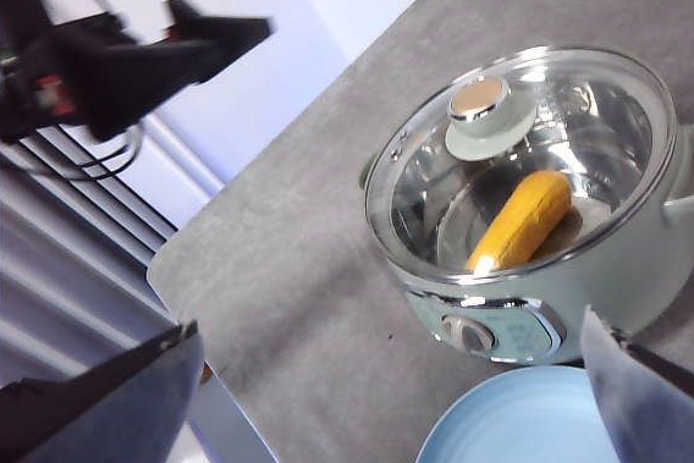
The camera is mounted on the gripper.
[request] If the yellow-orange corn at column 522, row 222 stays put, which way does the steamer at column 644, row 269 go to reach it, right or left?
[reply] left
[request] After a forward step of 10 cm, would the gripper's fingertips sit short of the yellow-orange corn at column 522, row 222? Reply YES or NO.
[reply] YES.
